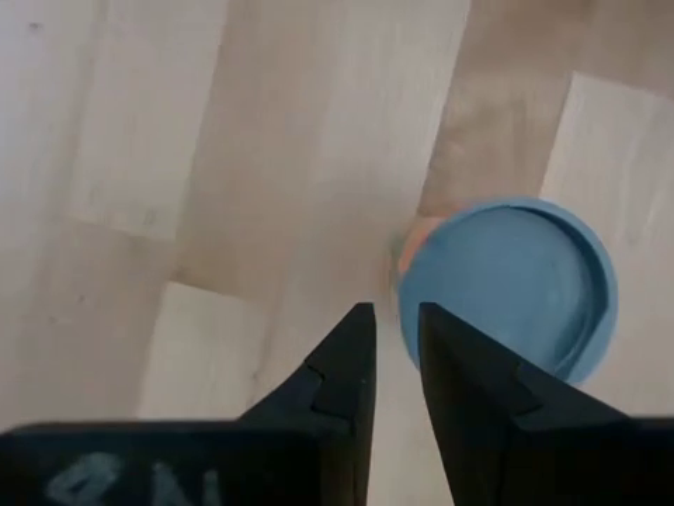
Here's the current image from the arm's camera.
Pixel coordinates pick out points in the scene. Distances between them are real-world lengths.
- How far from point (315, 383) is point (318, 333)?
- 12.2 centimetres
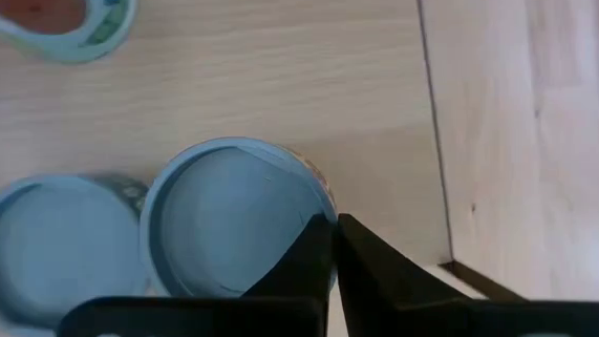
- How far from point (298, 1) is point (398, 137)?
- 8.0 centimetres
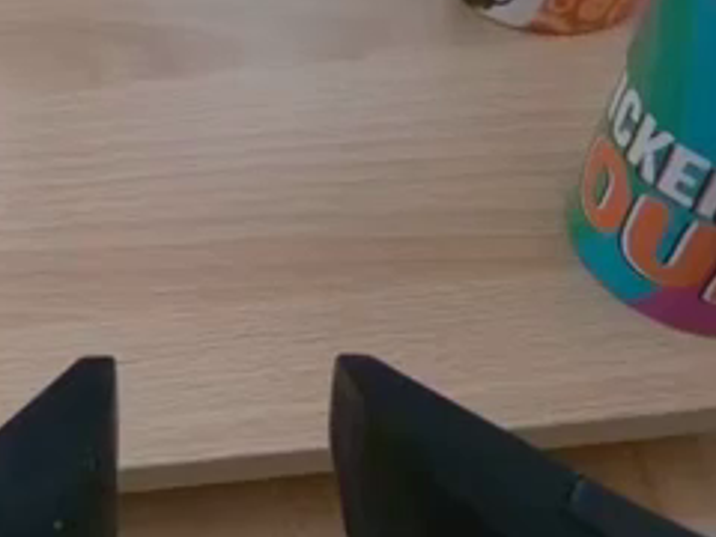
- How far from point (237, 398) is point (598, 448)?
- 10.5 centimetres
